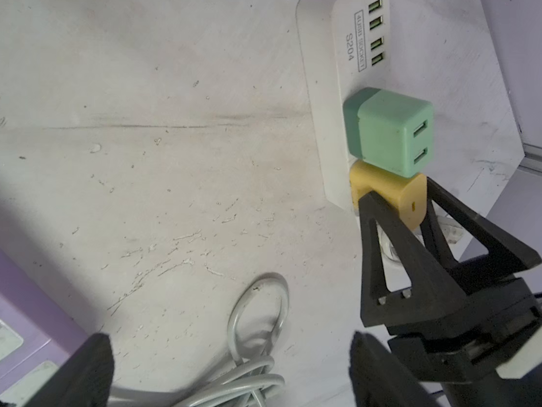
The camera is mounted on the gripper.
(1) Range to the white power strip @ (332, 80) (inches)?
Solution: 8.4 in
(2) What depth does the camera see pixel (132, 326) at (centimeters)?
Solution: 22.3 cm
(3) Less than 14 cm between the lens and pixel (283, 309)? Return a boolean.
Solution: False
